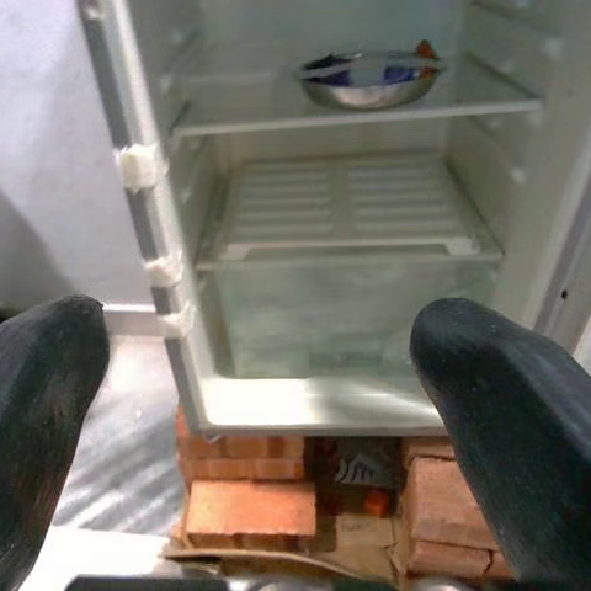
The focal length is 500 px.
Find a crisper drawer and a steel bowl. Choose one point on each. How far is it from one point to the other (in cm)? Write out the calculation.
Crisper drawer: pixel (353, 320), depth ≈ 71.4 cm
Steel bowl: pixel (371, 78), depth ≈ 53.2 cm
Gap in the image plane ≈ 27.1 cm
Depth gap = 71.4 − 53.2 = 18.2 cm
Straight-line distance = √(gap in the image plane² + depth gap²) = √(27.1² + 18.2²) = 32.6 cm
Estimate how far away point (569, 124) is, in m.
0.46
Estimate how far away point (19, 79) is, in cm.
90.6
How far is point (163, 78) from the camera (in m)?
0.53
